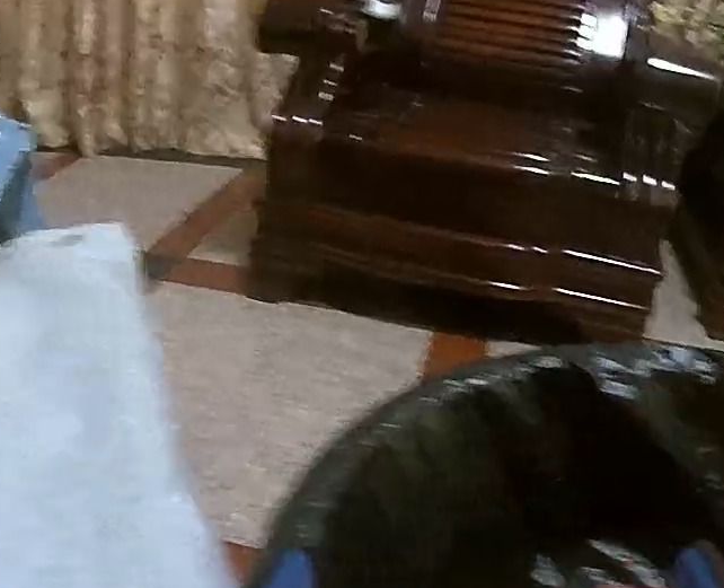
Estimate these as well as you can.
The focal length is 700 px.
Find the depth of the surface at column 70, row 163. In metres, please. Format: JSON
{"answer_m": 2.19}
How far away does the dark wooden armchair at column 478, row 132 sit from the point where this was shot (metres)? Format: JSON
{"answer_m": 1.37}
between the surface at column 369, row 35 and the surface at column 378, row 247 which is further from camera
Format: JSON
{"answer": "surface at column 369, row 35"}
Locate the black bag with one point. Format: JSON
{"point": [377, 459]}
